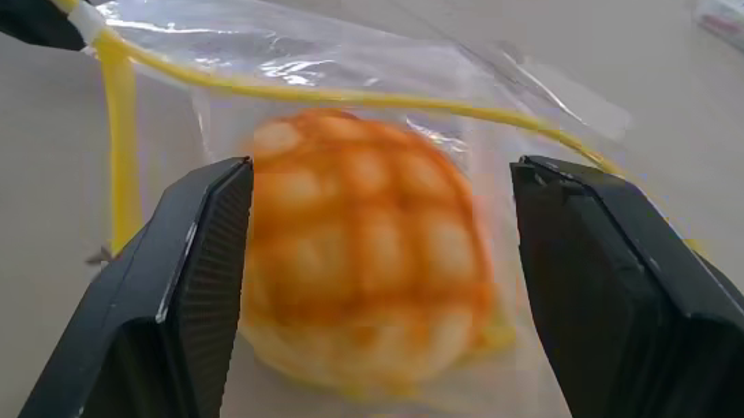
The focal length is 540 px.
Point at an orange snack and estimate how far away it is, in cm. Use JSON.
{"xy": [370, 290], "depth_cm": 12.5}
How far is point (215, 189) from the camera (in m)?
0.08
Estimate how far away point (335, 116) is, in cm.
16.9
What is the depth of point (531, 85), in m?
0.28
